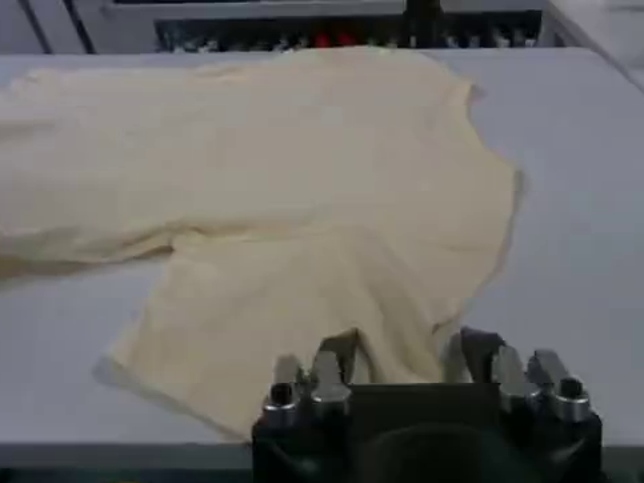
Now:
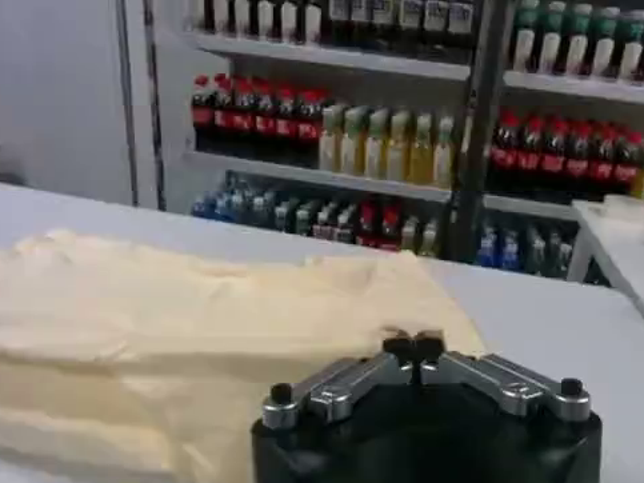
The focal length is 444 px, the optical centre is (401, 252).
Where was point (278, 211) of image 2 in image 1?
hidden
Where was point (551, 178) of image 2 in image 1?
out of view
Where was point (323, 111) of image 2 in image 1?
out of view
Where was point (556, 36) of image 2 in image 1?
out of view
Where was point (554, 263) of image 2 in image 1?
hidden
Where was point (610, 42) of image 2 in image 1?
out of view
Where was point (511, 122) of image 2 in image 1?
out of view
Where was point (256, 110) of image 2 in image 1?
out of view
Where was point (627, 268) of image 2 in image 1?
[594, 31]
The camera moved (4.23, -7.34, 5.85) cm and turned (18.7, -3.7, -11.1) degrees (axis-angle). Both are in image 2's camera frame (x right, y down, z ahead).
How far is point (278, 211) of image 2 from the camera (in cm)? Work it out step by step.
Same point in image 1: hidden, so can't triangulate
Estimated depth ~ 145.4 cm
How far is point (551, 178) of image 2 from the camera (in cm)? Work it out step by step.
Same point in image 1: out of view, so can't triangulate
Estimated depth ~ 132.6 cm
